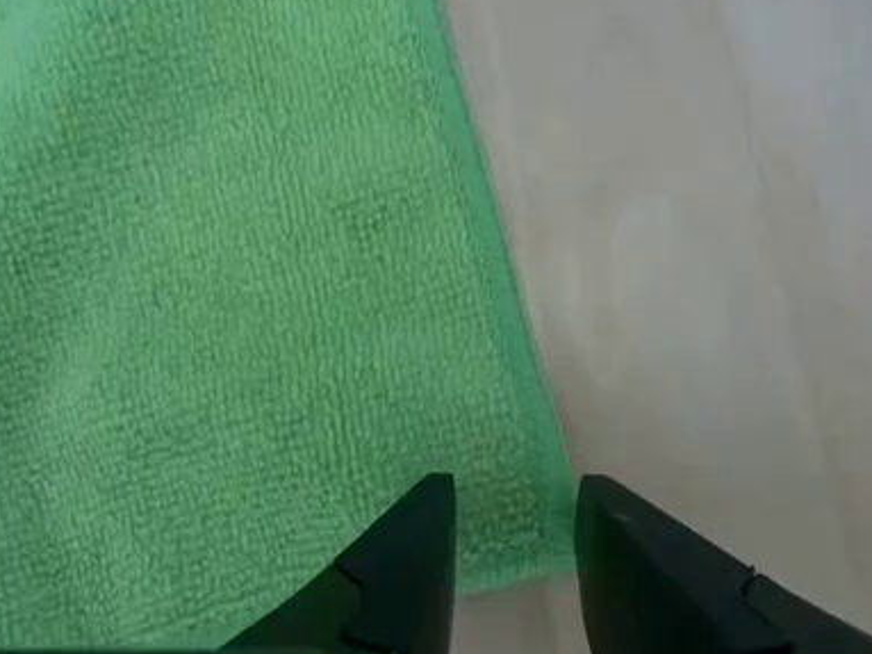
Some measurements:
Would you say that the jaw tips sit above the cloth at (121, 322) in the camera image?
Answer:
No.
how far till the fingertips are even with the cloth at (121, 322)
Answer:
About 0.024 meters.
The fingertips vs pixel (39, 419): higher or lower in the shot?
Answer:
Lower.
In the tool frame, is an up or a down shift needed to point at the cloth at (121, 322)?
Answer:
Up.
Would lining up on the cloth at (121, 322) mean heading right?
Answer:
No
